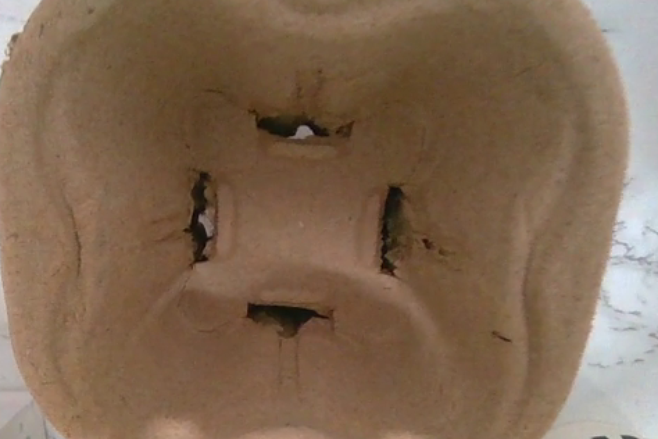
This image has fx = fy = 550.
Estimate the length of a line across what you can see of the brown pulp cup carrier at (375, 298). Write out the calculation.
Real size: about 10.5 cm
Opposite edges: (7, 298), (596, 298)
Apparent size = 596 - 7 = 589 px
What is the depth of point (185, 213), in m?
0.126
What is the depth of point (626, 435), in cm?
17.8
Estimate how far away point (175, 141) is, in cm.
11.7
